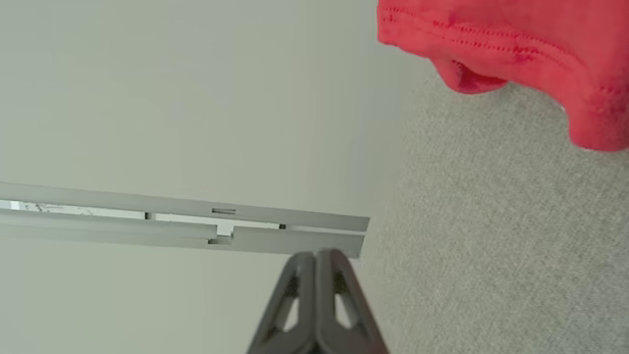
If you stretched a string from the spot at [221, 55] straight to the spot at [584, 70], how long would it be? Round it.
22in
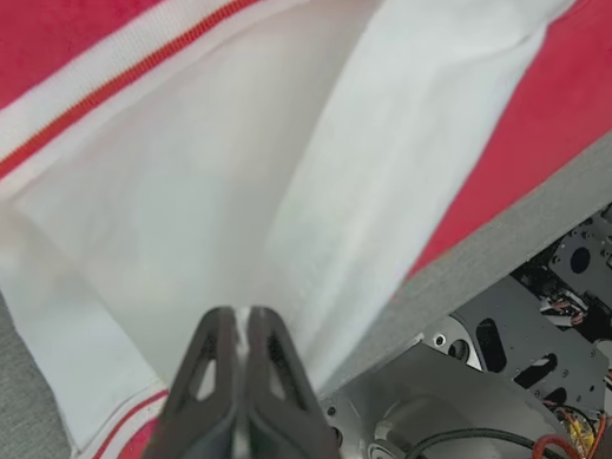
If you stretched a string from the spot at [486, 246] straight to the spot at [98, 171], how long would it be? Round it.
7in
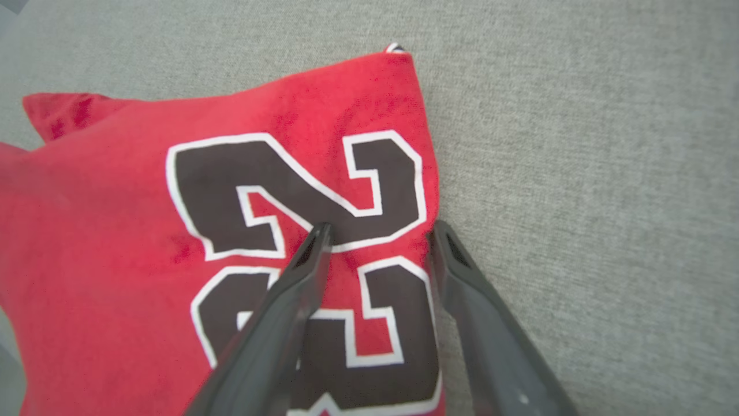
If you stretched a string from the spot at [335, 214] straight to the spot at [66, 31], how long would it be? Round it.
14in
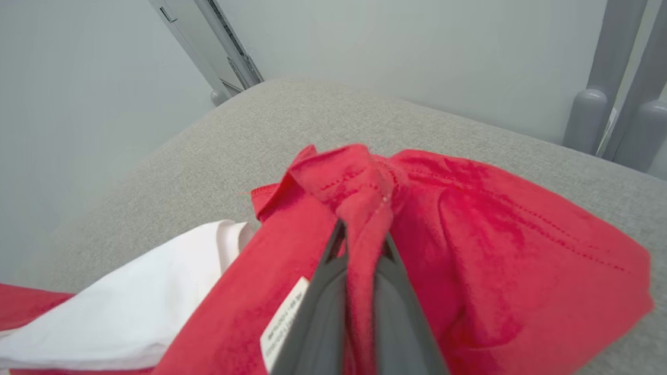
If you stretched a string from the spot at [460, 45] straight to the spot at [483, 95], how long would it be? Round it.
3in
